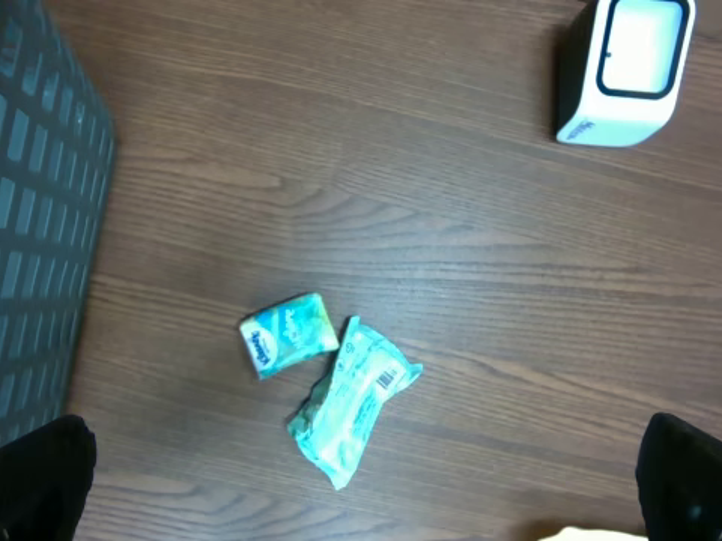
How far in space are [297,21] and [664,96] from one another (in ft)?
1.11

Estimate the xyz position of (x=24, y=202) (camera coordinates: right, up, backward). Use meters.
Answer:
(-0.200, 0.041, -0.284)

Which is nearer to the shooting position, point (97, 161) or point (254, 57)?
point (97, 161)

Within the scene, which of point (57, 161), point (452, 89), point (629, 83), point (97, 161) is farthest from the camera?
point (452, 89)

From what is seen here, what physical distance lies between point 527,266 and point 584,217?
78mm

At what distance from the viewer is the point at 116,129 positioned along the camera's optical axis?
0.43m

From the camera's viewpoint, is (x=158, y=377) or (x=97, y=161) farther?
(x=158, y=377)

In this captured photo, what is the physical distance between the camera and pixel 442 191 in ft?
1.54

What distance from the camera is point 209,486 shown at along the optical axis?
1.404ft

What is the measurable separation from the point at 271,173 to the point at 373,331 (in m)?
0.17

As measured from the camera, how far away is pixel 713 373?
1.611 feet

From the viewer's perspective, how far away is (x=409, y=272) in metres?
0.46

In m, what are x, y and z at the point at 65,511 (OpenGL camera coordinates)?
(-0.054, -0.044, -0.087)

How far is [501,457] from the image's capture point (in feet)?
1.51

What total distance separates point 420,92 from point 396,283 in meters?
0.19

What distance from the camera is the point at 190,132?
1.455 ft

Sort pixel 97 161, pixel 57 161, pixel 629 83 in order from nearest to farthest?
pixel 57 161, pixel 97 161, pixel 629 83

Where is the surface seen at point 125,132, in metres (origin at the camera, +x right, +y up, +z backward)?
(-0.214, 0.125, -0.436)

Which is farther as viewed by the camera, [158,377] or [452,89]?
[452,89]

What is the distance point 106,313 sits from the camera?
1.396ft

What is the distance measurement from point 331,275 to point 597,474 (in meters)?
0.32

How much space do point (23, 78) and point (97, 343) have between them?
0.24 m

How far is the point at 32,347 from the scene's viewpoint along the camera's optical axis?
33.0 cm
